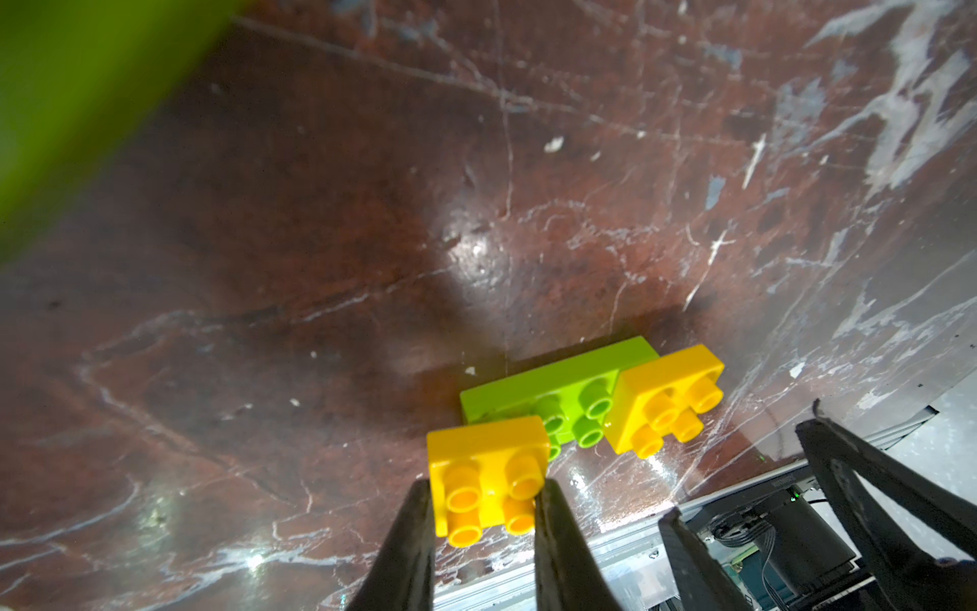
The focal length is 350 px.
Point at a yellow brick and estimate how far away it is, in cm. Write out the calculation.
Position in the image: (488, 470)
Opposite edges: (432, 491), (545, 474)
Size in the image = √((545 - 432)² + (491 - 474)²) = 114 px
Real size ≈ 2.8 cm
Depth = focal length × real size / size in the image = 350 × 2.8 / 114 = 8.6 cm
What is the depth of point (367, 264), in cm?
6.9
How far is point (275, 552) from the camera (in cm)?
12.0
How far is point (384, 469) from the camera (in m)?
0.11
